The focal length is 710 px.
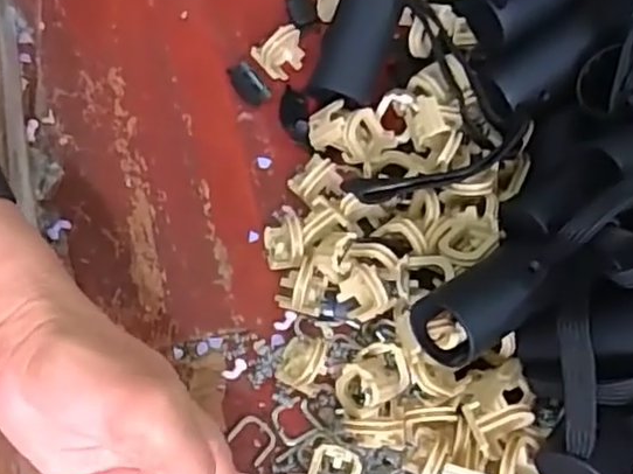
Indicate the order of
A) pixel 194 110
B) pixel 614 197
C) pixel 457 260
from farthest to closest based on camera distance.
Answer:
pixel 194 110 → pixel 457 260 → pixel 614 197

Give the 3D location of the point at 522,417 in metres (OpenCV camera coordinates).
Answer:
(0.082, 0.073, 0.292)

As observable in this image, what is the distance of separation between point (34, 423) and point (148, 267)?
4.26 inches

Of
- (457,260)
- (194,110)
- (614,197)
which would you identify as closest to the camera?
(614,197)

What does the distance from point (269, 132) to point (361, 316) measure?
0.342 feet

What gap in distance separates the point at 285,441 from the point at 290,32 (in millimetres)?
193

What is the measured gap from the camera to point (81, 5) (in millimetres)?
360

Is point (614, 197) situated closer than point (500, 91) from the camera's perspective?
Yes

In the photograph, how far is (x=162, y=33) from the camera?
14.35 inches

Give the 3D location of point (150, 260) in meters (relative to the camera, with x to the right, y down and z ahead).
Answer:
(-0.078, 0.011, 0.326)

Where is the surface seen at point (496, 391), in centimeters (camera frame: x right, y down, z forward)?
(7.4, 6.5, 30.2)

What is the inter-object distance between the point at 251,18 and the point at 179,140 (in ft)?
0.250

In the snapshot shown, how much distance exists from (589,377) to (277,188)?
16.0 centimetres

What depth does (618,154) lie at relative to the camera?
0.904 feet

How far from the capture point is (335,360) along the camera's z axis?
0.328 meters

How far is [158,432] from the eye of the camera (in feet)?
0.661

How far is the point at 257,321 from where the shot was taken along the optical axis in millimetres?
327

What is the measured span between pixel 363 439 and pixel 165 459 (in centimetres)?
12.8

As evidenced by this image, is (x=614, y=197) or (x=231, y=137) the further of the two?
(x=231, y=137)

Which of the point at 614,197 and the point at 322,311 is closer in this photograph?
the point at 614,197

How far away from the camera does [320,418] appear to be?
318mm

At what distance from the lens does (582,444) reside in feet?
0.895

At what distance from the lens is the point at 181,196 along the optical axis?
0.340 meters
